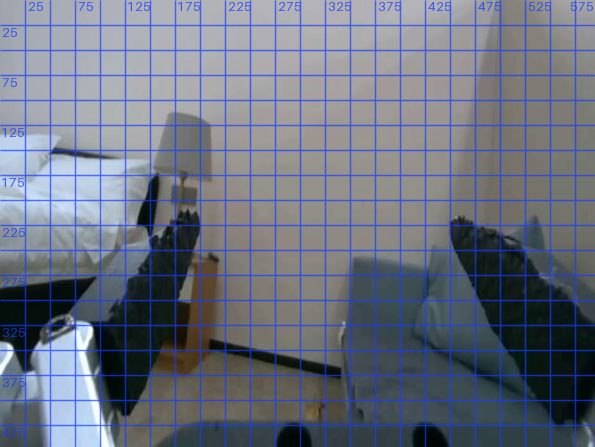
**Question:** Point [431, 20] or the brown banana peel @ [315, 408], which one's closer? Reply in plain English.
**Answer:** The nearer one is the brown banana peel @ [315, 408].

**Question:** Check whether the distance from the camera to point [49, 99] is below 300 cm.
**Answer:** yes

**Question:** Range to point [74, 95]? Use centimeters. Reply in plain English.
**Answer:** Around 206 cm.

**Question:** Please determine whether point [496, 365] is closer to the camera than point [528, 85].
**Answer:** yes

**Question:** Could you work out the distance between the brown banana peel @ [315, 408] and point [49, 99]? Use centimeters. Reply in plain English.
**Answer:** approx 231 cm

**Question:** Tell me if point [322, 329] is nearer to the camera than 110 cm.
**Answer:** no

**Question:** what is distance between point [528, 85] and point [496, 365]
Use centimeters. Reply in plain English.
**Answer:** They're about 107 cm apart.

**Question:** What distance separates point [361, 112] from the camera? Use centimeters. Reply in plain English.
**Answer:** The camera is 188 cm from point [361, 112].

